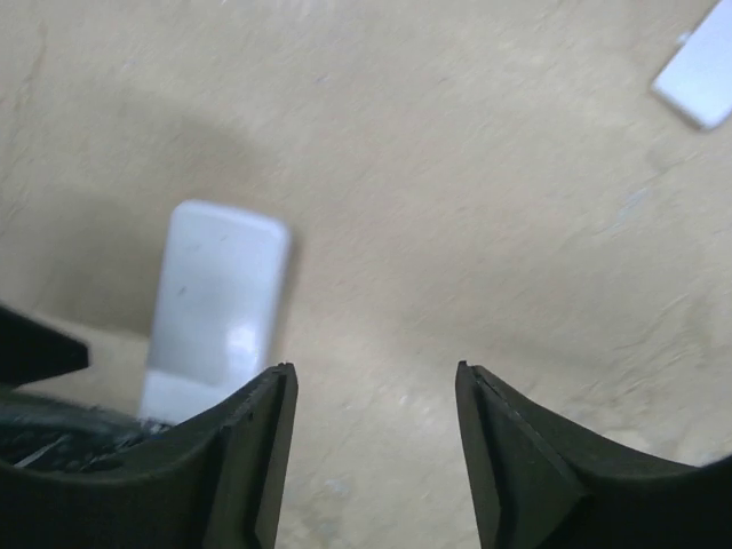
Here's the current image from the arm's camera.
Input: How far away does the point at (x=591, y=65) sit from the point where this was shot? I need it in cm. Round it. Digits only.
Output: 22
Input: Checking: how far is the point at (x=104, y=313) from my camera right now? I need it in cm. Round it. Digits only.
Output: 25
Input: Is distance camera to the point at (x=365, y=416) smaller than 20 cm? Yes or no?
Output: no
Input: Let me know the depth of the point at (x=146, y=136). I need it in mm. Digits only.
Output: 236
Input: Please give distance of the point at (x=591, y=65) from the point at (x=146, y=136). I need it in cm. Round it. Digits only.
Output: 21
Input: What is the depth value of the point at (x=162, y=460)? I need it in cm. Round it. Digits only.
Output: 8
